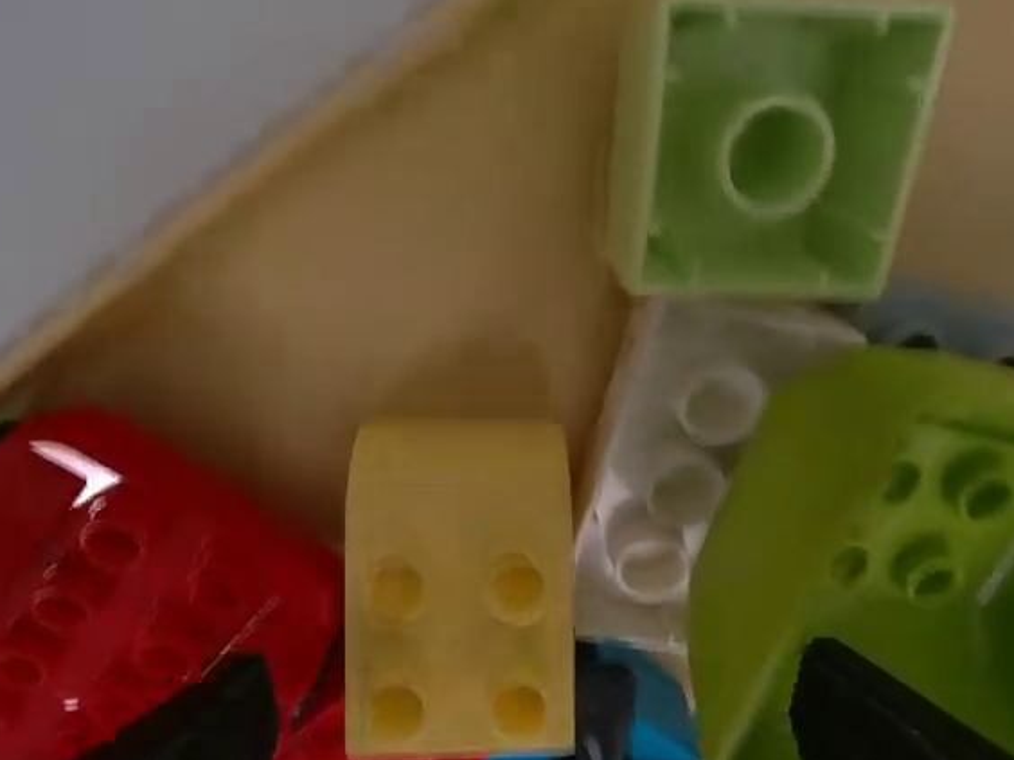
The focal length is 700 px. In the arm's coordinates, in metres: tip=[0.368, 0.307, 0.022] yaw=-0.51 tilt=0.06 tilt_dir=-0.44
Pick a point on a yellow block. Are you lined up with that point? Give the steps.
Yellow block: pixel (459, 633)
Spot straight below the gripper: (534, 654)
Offset right in the image ~ -0.010 m
Offset up in the image ~ 0.002 m
Image right, in the arm's axes = (cos(yaw), sin(yaw)) = (cos(-0.51), sin(-0.51)) = (0.873, -0.488)
Image up, in the arm's axes = (-sin(yaw), cos(yaw)) = (0.488, 0.873)
Move = offset right * image right + offset up * image up = -0.010 * (0.873, -0.488) + 0.002 * (0.488, 0.873) = (-0.008, 0.007) m
Goal = tip + move = (0.368, 0.307) + (-0.008, 0.007) = (0.360, 0.314) m
Distance to move = sqrt((-0.008)**2 + 0.007**2) = 0.011 m
Lined up (within 0.02 m)? 0.011 < 0.02, so yes
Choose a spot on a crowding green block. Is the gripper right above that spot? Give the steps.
Crowding green block: pixel (781, 514)
Spot straight below the gripper: (534, 654)
Offset right in the image ~ 0.036 m
Offset up in the image ~ 0.018 m
Image right, in the arm's axes = (cos(yaw), sin(yaw)) = (cos(-0.51), sin(-0.51)) = (0.873, -0.488)
Image up, in the arm's axes = (-sin(yaw), cos(yaw)) = (0.488, 0.873)
Move = offset right * image right + offset up * image up = 0.036 * (0.873, -0.488) + 0.018 * (0.488, 0.873) = (0.040, -0.002) m
Goal = tip + move = (0.368, 0.307) + (0.040, -0.002) = (0.408, 0.305) m
Distance to move = sqrt(0.040**2 + (-0.002)**2) = 0.040 m
Lined up (within 0.02 m)? 0.040 >= 0.02, so no
